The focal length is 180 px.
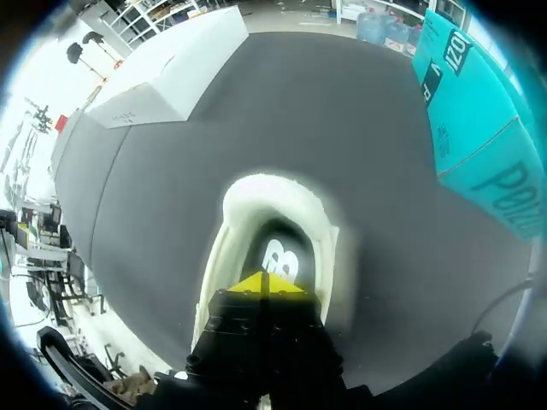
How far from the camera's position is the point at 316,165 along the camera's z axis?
18.9 centimetres

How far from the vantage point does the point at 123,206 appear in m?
0.25

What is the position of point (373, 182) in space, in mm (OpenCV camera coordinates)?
(115, -27, 171)

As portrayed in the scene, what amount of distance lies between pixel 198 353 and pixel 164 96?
282 mm

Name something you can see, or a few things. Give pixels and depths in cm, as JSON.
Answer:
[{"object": "insole", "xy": [278, 252], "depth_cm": 11.7}]

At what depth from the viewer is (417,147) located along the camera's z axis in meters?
0.16

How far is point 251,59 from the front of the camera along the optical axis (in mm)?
254

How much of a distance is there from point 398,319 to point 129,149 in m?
0.52

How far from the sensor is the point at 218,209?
20.3 cm

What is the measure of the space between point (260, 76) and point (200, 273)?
0.30m

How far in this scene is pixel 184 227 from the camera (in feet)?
0.69

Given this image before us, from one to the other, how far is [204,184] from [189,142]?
80 millimetres

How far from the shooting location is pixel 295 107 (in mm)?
210

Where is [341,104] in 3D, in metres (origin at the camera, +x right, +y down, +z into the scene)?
(0.097, -0.136, 0.198)

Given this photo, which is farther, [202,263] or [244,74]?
[244,74]

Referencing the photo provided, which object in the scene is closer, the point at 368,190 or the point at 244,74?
the point at 368,190

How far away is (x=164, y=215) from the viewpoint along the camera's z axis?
22.0cm

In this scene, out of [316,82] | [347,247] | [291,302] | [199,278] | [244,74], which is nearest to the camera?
[291,302]
